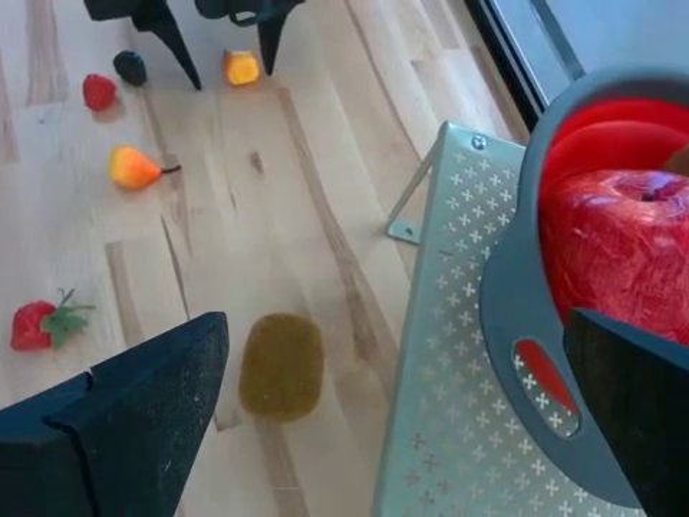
(1) does the spot at (61, 394) sit further than 1 in away from the lens
True or false?
Solution: True.
(2) In this picture, how far from the camera is the spot at (114, 46) (inches)? Digits only.
Solution: 16.0
(3) Estimate how far from the lens the spot at (517, 61) is. I need it in inches. Digits only.
Solution: 18.8
(4) Does the camera see the spot at (59, 316) at a greater distance than the spot at (526, 351)? True or false?
Solution: True.
(5) Next, the distance between the spot at (526, 351) and the spot at (162, 134). I need it in inches. Digits only.
Solution: 13.4
(6) How far into the scene is the spot at (66, 220), counting from the camera (inches)? Digits only.
Solution: 13.8
(7) How far is the spot at (162, 134) from where the picture was taken (inches)? Digits only.
Solution: 15.3
